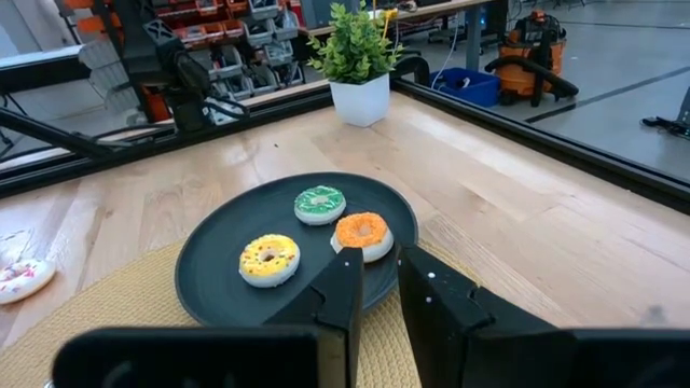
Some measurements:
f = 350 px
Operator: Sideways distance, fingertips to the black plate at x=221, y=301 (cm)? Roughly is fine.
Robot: left by 10 cm
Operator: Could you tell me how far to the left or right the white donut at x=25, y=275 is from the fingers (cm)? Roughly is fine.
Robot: left by 30 cm
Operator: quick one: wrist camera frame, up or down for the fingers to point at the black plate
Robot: down
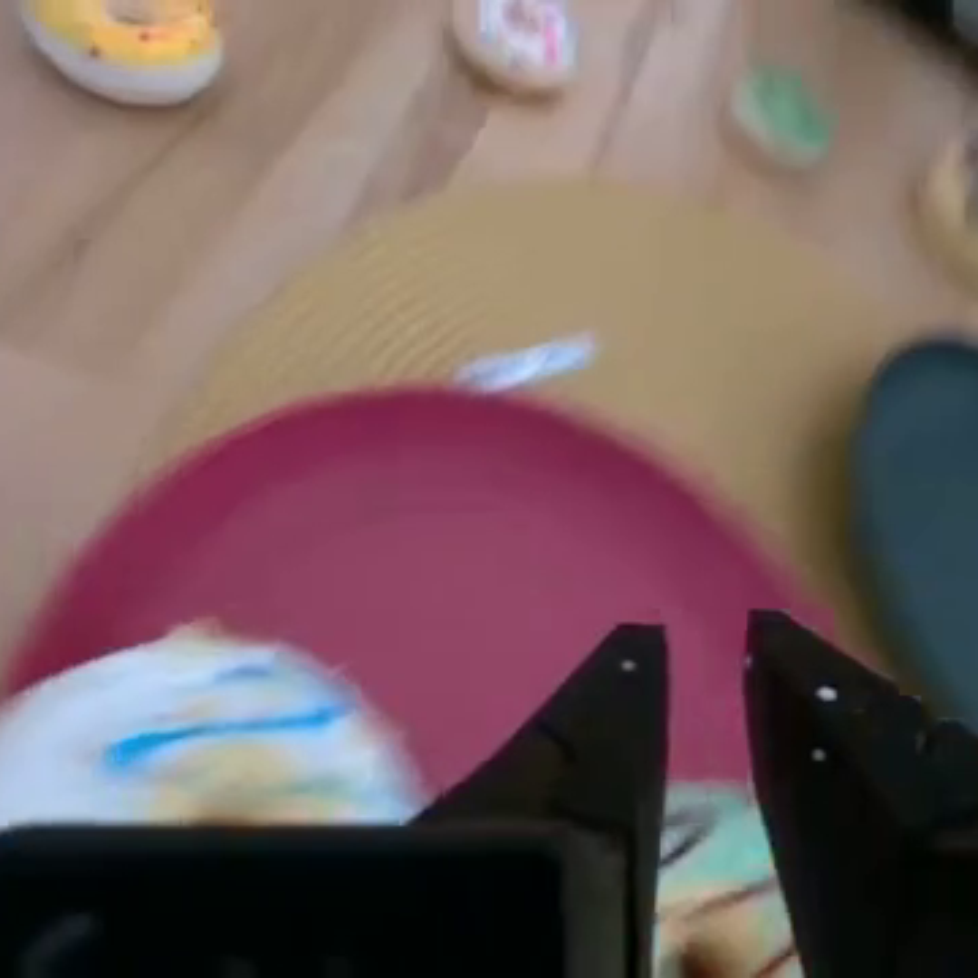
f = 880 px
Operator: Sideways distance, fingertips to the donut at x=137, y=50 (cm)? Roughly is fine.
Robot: left by 14 cm
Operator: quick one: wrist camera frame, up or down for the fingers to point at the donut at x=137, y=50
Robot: up
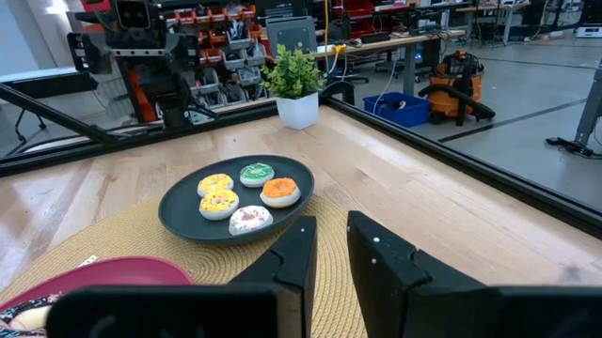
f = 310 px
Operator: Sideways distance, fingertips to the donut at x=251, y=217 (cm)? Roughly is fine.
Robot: left by 7 cm
